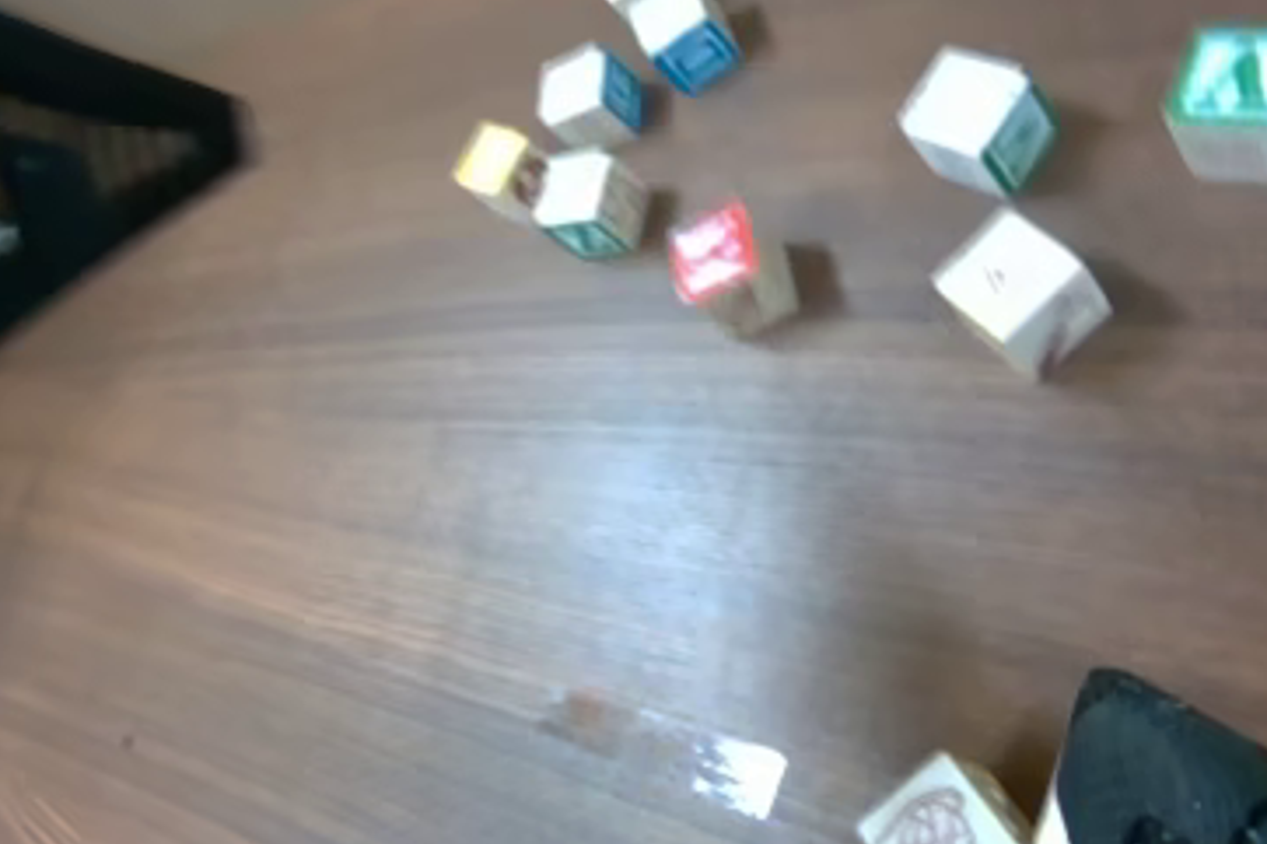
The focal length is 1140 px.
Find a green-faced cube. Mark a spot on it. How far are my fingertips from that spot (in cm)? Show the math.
Where the fingertips would meet: at (514, 723), depth ≈ 9.5 cm
Green-faced cube: at (1254, 85), depth ≈ 29.5 cm
Forward = object depth − fingertip depth = 29.5 − 9.5 = 20.0 cm
Right of the fingertips ≈ 19.4 cm
Down from the fingertips ≈ -9.3 cm
Straight-line distance = √(forward² + right² + down²) = √(20.0² + 19.4² + (-9.3)²) = 29.4 cm
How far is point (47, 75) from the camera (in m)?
0.200
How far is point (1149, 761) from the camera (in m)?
0.082
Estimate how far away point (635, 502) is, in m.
0.407
